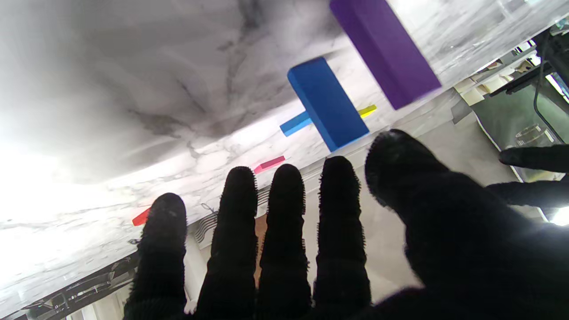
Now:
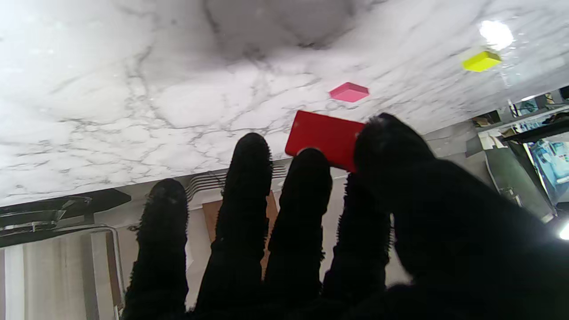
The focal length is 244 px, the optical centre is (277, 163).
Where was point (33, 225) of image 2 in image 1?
[95, 288]
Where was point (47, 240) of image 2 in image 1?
[108, 296]
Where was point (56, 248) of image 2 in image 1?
[115, 301]
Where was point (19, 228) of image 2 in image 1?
[86, 292]
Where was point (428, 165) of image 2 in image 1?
on the gripper
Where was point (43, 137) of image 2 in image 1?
[84, 255]
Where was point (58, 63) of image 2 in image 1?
[81, 242]
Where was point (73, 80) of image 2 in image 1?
[90, 241]
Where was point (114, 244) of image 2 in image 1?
hidden
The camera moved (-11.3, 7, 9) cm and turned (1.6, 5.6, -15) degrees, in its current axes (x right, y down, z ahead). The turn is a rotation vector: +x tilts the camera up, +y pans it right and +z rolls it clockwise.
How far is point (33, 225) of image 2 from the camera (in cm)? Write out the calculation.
Same point in image 1: (95, 288)
Lens distortion: too large to triangulate
Depth ≈ 39.5 cm
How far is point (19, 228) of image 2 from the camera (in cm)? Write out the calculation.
Same point in image 1: (86, 292)
Lens distortion: too large to triangulate
Depth ≈ 38.7 cm
